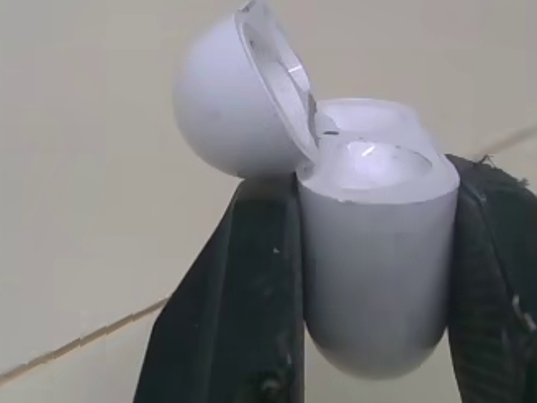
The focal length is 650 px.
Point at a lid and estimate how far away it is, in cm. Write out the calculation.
Position in the image: (244, 107)
Opposite edges: (205, 34), (283, 172)
Span in pixels = √((283 - 205)² + (172 - 34)²) = 159 px
Physical span ≈ 2.0 cm
Distance from the camera = focal length × physical span / span in pixels = 650 × 2.0 / 159 = 8.2 cm
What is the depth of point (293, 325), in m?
0.063
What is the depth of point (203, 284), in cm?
6.7
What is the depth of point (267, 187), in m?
0.080
